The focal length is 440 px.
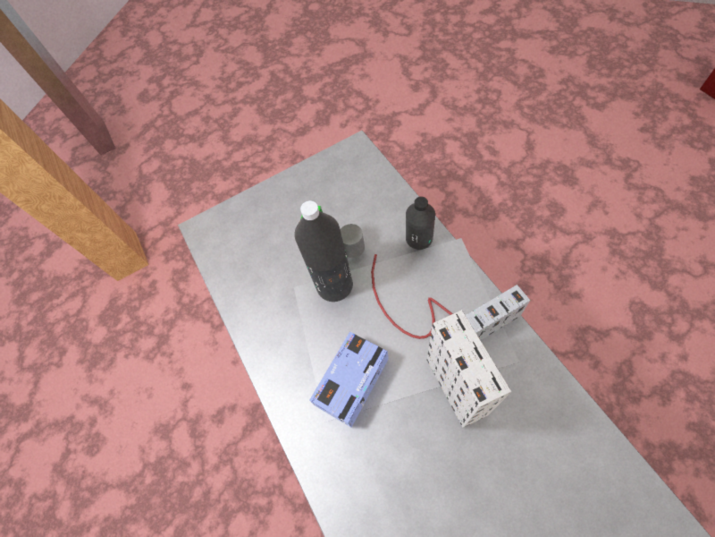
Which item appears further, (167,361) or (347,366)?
(167,361)

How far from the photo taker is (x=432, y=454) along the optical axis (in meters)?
0.848

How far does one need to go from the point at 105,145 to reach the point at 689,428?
2.679 m

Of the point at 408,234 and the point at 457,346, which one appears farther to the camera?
the point at 408,234

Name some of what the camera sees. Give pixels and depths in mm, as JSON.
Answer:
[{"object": "cylinder", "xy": [353, 240], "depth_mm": 1016}, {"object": "box", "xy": [349, 379], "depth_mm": 871}, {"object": "bottle", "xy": [323, 252], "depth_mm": 818}]

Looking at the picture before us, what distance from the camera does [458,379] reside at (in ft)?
2.384

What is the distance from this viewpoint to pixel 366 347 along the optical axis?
898 millimetres

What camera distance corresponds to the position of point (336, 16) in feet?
8.357

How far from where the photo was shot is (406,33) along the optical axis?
2415mm

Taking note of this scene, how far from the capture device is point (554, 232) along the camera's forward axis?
1.752 meters

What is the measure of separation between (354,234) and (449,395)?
0.413 meters

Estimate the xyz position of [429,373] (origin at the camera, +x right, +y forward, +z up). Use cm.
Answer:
(15.1, 91.9, -22.1)

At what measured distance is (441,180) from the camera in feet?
6.318

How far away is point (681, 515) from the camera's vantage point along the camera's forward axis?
2.506 feet

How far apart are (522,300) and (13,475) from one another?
5.824 ft

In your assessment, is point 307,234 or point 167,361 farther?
point 167,361

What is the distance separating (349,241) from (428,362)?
32.6 cm

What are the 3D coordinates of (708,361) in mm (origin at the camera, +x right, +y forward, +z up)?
(1179, 1469, -311)
